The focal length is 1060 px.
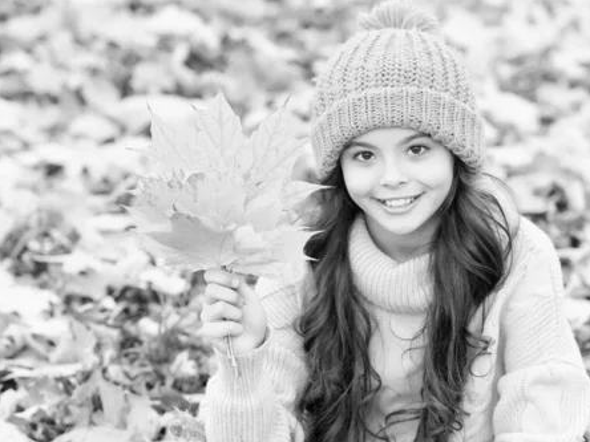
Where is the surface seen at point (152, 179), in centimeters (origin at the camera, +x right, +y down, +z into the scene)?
(-22, -6, 161)

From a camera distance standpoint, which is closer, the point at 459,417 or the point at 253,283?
the point at 459,417

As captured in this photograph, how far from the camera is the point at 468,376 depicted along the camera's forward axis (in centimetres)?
206

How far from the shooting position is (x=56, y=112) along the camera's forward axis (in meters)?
3.65

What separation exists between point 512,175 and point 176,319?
1263 millimetres

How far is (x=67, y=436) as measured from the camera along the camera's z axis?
229 cm

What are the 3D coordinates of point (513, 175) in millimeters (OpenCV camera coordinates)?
(703, -145, 3391)

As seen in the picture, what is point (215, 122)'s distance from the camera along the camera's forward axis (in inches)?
64.2

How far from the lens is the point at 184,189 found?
161cm

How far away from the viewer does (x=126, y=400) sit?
244 centimetres

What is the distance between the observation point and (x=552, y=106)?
12.9 ft

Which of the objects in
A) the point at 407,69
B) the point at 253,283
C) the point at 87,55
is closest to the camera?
the point at 407,69

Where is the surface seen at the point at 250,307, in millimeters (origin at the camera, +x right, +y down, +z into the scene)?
(-77, 149, 1823)

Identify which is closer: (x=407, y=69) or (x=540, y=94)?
(x=407, y=69)

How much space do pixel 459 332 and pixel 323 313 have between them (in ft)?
0.89

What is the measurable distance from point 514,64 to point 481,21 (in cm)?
36

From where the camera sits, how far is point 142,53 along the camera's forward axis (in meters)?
3.91

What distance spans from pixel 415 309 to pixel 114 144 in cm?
171

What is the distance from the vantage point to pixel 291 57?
4.00 meters

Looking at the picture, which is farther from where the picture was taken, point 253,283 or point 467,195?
point 253,283

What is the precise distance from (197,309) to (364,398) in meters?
0.78

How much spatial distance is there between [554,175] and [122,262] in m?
1.38

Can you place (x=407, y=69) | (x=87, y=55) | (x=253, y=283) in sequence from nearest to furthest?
(x=407, y=69) → (x=253, y=283) → (x=87, y=55)
